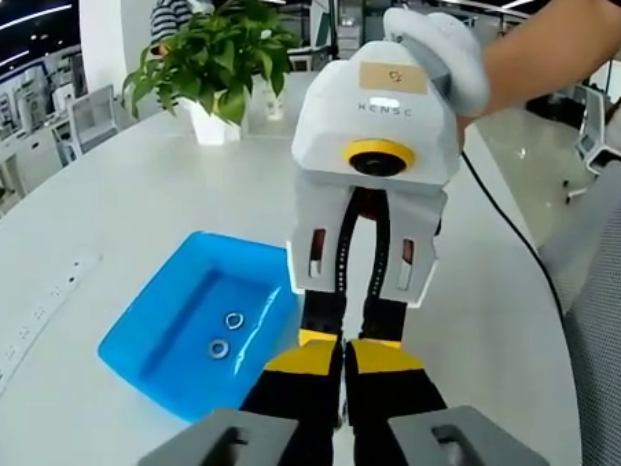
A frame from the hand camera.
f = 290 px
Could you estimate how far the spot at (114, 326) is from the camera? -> Around 19.1 centimetres.
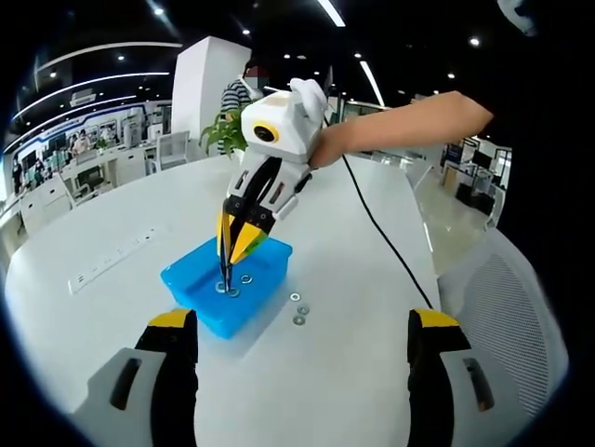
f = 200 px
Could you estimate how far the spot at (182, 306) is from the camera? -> Around 22.4 centimetres.
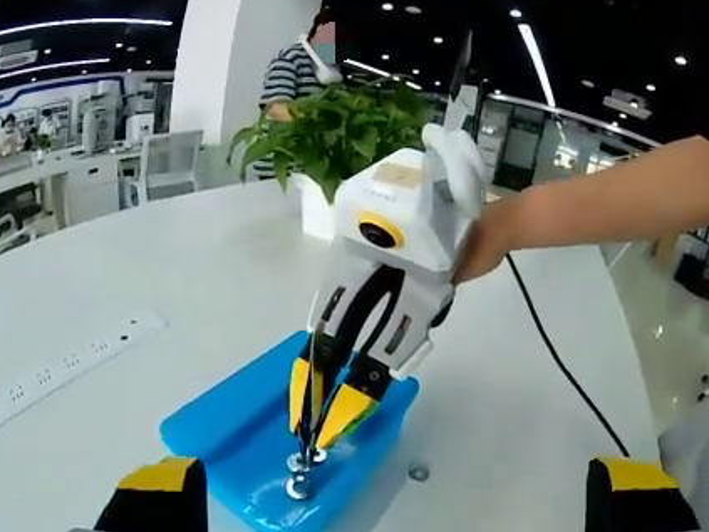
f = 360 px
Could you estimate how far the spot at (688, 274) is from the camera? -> Around 317.7 centimetres.
